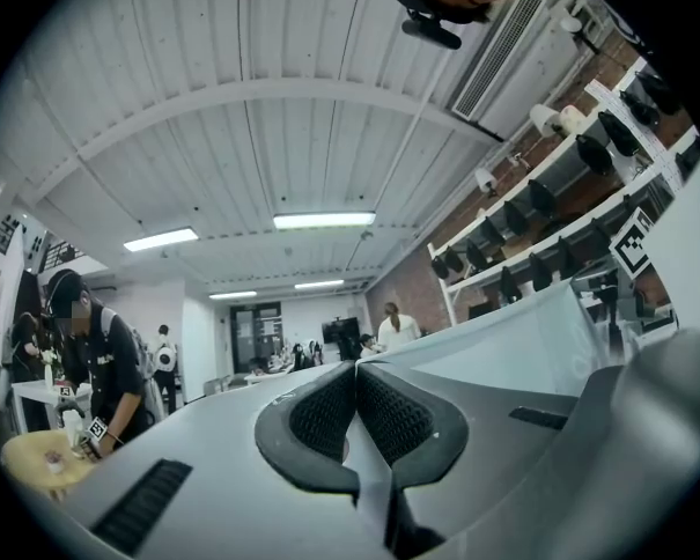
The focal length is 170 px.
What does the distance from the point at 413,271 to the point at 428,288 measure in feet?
1.750

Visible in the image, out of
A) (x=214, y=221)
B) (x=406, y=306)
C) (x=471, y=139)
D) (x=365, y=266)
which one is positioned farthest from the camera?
(x=365, y=266)

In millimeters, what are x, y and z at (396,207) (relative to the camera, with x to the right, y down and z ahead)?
(710, -1110, 2523)

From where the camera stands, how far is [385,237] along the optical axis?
3.132 metres

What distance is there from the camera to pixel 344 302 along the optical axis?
16.482 feet

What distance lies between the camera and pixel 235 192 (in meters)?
1.679

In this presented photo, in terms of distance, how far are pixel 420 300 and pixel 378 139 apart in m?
2.703

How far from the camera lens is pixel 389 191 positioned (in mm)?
2168

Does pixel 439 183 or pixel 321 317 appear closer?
pixel 439 183

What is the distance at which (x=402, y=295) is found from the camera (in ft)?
12.504

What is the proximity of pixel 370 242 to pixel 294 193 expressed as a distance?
189.8 cm

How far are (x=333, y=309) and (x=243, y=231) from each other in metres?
3.207

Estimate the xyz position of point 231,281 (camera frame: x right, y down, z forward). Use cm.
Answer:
(-301.9, 5.8, 400.9)

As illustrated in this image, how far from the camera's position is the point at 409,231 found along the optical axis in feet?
10.160

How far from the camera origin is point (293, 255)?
3402 millimetres

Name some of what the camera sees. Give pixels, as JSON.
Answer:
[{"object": "tablecloth", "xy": [520, 352]}]

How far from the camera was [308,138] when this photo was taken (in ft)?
4.302

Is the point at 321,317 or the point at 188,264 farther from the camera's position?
the point at 321,317
